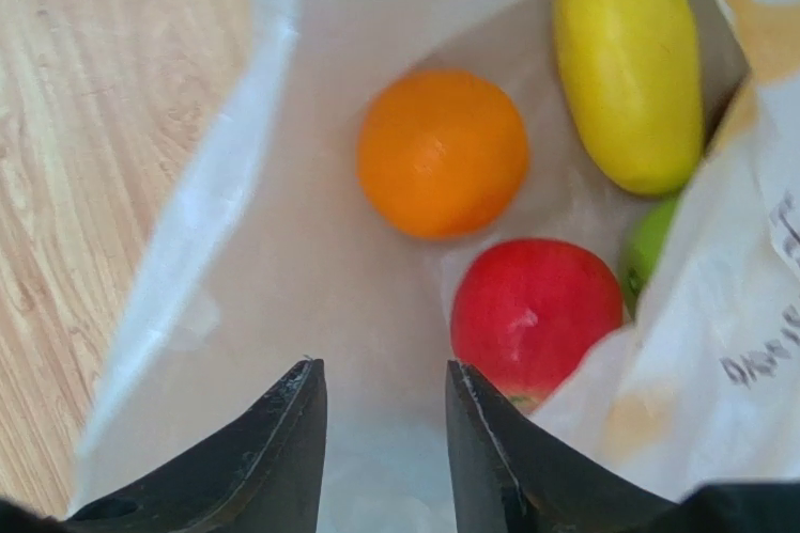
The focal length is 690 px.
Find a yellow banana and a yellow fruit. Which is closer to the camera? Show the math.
Yellow banana: at (785, 32), depth ≈ 20.9 cm
Yellow fruit: at (624, 14), depth ≈ 30.2 cm
Comparison: 20.9 < 30.2
Closer: yellow banana
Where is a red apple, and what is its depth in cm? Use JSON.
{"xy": [538, 310], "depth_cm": 29.8}
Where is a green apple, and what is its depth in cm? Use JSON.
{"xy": [642, 249], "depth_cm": 33.3}
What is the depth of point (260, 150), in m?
0.340
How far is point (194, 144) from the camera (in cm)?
33.6
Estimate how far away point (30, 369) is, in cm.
34.6
